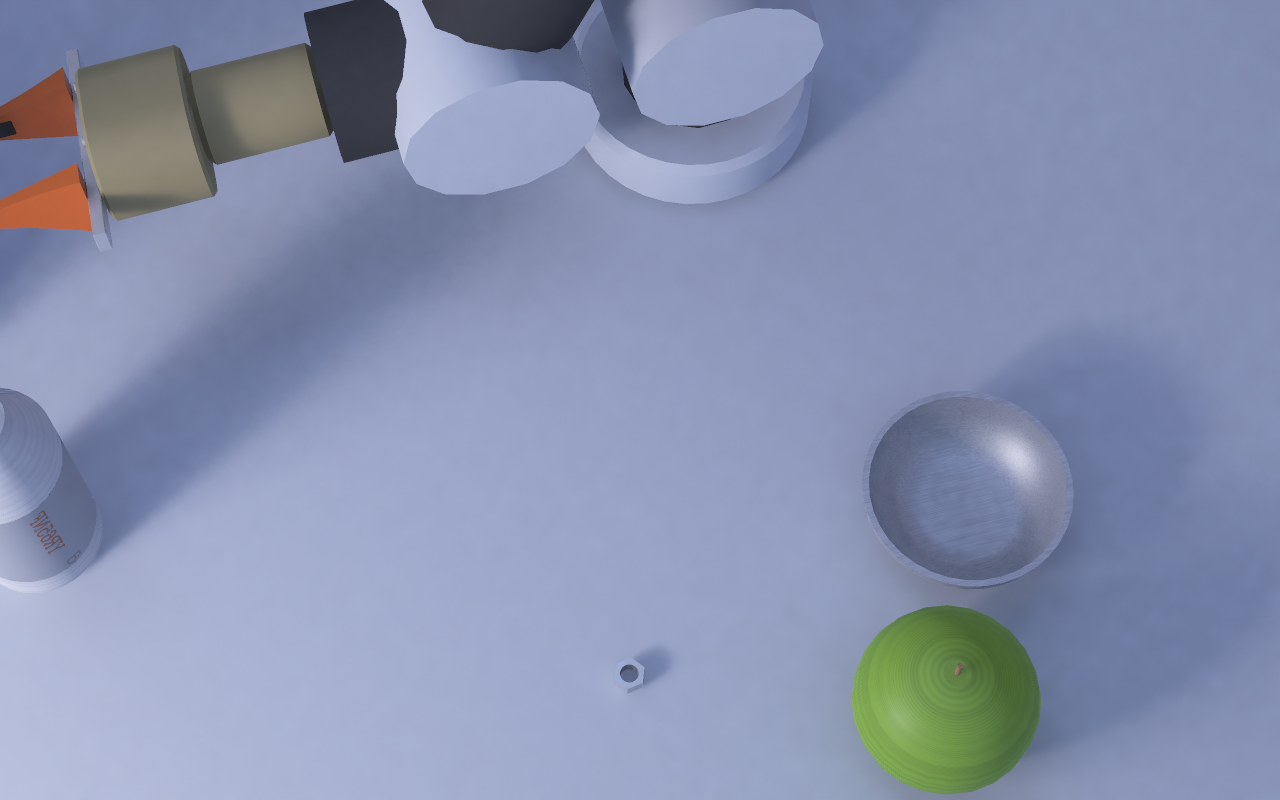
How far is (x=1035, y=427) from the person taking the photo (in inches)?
41.77

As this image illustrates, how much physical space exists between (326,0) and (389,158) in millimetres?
100

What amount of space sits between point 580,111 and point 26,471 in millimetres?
286

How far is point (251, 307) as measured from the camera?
111.8 cm

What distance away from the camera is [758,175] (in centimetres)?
113.3

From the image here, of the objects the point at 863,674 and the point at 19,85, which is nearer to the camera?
the point at 863,674

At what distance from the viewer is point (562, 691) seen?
3.411 feet

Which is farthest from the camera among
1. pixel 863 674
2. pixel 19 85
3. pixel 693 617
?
pixel 19 85

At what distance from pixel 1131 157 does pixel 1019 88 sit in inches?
2.62

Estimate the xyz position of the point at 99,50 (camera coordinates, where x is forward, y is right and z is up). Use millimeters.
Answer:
(1178, -275, 177)

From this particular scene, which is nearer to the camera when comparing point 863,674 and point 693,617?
point 863,674

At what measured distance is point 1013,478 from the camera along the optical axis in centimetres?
107.7

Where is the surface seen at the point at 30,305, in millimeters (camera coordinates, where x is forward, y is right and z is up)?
(1118, -294, 46)

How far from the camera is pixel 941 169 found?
1.152 metres

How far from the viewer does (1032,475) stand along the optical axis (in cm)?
107.1

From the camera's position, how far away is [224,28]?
118.4 centimetres

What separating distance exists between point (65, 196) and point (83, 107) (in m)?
0.040
